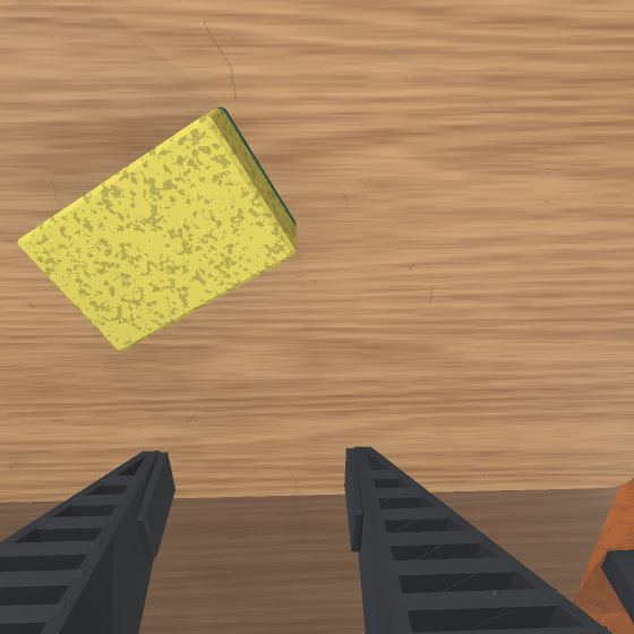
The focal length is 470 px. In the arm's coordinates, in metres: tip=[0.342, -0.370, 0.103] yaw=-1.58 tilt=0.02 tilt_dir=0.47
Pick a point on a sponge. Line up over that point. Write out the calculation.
Sponge: pixel (166, 233)
Where the gripper would land: (283, 245)
Offset right in the image ≈ -0.044 m
Offset up in the image ≈ 0.020 m
Image right, in the arm's axes = (cos(yaw), sin(yaw)) = (cos(-1.58), sin(-1.58)) = (-0.009, -1.000)
Image up, in the arm's axes = (-sin(yaw), cos(yaw)) = (1.000, -0.009)
Move = offset right × image right + offset up × image up = -0.044 × (-0.009, -1.000) + 0.020 × (1.000, -0.009) = (0.020, 0.044) m
Target = tip + move = (0.342, -0.370) + (0.020, 0.044) = (0.362, -0.326) m
Length of the move = √(0.020² + 0.044²) = 0.048 m
Lined up already (within 0.02 m)? 0.048 ≥ 0.02, so no
